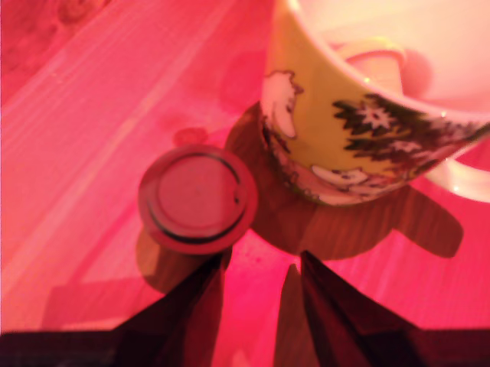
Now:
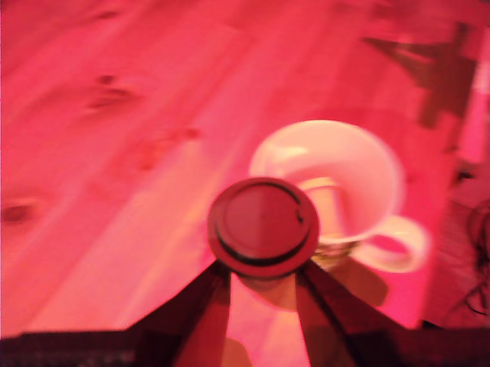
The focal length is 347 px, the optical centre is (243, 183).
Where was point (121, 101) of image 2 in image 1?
out of view
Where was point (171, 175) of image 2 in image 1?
[116, 35]
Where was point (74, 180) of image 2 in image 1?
out of view
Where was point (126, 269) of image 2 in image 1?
[32, 179]
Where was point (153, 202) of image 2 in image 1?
[84, 75]
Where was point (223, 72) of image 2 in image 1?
out of view
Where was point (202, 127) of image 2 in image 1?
out of view
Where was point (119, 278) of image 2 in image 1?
[19, 193]
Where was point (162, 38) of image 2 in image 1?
out of view
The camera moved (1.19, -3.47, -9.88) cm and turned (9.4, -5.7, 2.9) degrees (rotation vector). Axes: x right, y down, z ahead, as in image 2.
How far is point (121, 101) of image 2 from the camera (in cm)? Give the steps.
In image 1: out of view, so can't triangulate
Depth ≈ 33.0 cm
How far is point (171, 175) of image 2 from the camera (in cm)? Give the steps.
In image 1: (116, 35)
Lens distortion: small
With the camera's turn undone = (116, 35) rotated by (-9.4, 5.7, -2.9) degrees = (154, 107)
Disparity in y = 107 - 175 = -68 px
Pixels from centre = 107 - 183 = -76 px
Depth = (focal length * move down - pixels from centre * move ahead) / disparity = (347 * (-3.47) - (-76) * (-9.88)) / (-68) = (-1204.09 - 750.88) / (-68) = -1954.97 / (-68) = 28.7 cm
